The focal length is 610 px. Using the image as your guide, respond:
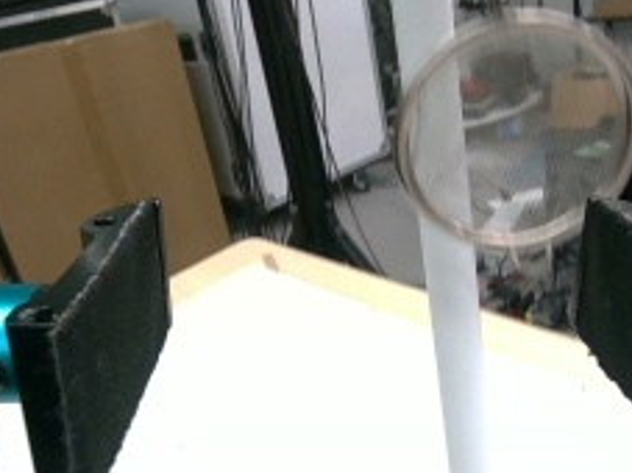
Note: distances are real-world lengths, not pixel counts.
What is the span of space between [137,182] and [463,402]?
6.559 feet

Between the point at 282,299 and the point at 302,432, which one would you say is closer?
the point at 302,432

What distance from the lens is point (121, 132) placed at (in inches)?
80.34

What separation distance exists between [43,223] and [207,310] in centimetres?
151.9

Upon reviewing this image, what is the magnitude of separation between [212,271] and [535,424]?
17.23 inches

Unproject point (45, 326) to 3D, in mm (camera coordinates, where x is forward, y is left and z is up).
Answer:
(65, 29, -10)

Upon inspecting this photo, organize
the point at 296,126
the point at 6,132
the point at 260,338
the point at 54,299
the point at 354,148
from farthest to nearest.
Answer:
the point at 354,148
the point at 6,132
the point at 296,126
the point at 260,338
the point at 54,299

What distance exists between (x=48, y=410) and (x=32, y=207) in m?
2.045

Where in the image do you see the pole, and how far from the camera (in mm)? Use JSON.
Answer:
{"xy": [449, 340], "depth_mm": 242}

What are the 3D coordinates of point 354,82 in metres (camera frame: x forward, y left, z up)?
(2.553, -0.165, 0.658)

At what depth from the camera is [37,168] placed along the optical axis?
1.896m

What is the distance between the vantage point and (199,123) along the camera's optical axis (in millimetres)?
2226

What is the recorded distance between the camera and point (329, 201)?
1.566 meters

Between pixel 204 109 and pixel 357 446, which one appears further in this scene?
pixel 204 109

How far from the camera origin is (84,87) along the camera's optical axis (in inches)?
76.48

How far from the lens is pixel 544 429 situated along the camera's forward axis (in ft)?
1.267

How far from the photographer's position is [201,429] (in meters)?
0.464

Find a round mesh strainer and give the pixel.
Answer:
(519, 132)

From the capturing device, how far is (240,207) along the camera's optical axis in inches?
94.53
